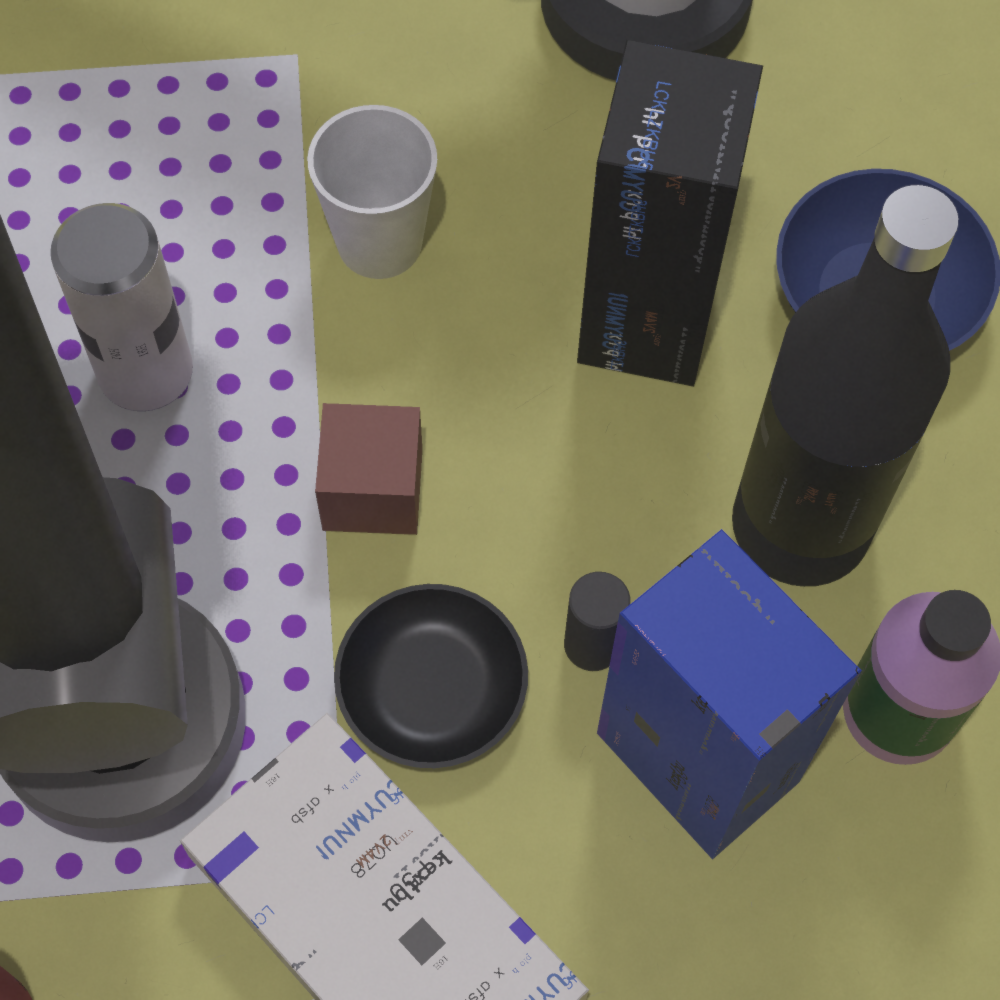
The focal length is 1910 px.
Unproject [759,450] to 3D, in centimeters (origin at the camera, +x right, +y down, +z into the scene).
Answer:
(12.7, -2.4, 93.3)

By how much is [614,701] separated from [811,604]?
5.96 inches

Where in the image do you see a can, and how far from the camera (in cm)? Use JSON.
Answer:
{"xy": [123, 305], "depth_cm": 94.4}

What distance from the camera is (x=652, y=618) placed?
818mm

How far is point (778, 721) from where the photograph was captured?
800mm

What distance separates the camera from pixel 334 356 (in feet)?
3.50

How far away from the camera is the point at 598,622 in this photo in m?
0.93

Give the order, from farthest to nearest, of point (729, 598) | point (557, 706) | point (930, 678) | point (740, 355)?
point (740, 355) > point (557, 706) > point (930, 678) > point (729, 598)

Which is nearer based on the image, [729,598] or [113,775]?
[729,598]

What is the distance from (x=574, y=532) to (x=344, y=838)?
0.702 ft

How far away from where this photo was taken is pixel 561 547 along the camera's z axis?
3.351 feet

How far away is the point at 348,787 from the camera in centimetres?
92.8

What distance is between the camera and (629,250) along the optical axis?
3.115ft

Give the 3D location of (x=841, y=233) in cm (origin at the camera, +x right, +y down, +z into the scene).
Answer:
(19.6, -15.3, 109.3)

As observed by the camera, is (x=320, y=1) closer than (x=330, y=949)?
No

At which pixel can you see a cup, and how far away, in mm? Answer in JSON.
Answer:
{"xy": [373, 177], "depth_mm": 1081}

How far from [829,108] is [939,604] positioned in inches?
15.35

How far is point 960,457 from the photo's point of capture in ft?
3.43

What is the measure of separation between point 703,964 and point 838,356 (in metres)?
0.31
